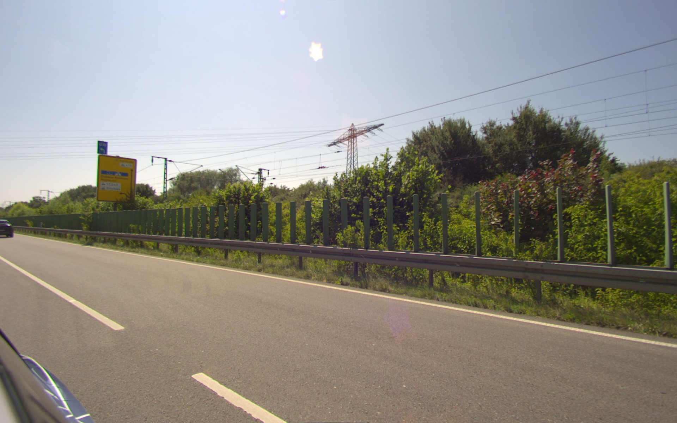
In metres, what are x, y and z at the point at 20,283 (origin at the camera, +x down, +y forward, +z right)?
(1.67, 8.26, -7.34)

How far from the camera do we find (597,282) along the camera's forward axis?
17.0 feet

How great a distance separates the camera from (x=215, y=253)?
45.2ft

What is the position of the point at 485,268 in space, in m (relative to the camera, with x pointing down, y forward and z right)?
(1.01, 6.30, 2.73)

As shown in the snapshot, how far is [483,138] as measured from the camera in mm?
40890

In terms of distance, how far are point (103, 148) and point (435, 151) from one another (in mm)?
33706

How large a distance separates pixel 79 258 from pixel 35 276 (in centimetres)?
514

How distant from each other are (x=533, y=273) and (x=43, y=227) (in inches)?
1682

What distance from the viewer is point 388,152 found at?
501 inches

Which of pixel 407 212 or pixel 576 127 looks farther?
pixel 576 127

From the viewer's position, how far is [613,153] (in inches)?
1282

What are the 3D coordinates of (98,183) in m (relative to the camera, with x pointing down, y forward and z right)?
(-1.80, 24.47, -16.34)

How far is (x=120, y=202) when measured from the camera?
25.4 m

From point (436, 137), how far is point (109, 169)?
32.2 meters

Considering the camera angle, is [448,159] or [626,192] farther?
[448,159]

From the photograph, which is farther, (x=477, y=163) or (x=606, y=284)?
(x=477, y=163)

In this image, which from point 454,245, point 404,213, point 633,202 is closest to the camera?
point 633,202

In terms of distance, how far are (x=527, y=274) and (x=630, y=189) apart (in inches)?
189

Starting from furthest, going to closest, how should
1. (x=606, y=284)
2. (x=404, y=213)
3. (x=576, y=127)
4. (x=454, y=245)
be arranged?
(x=576, y=127), (x=404, y=213), (x=454, y=245), (x=606, y=284)

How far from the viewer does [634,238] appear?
739cm

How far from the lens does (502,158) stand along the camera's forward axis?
3640 centimetres

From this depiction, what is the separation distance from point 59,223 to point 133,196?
30.9 ft

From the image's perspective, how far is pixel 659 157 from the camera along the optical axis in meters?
27.1
